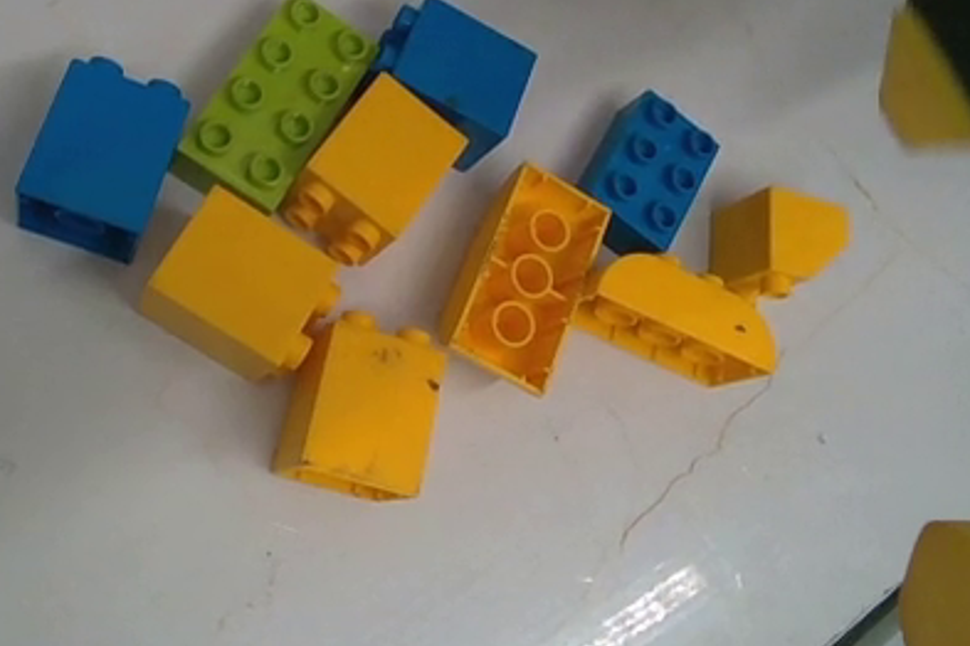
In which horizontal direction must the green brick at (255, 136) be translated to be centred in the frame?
right
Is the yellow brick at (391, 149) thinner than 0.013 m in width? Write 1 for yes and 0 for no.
0
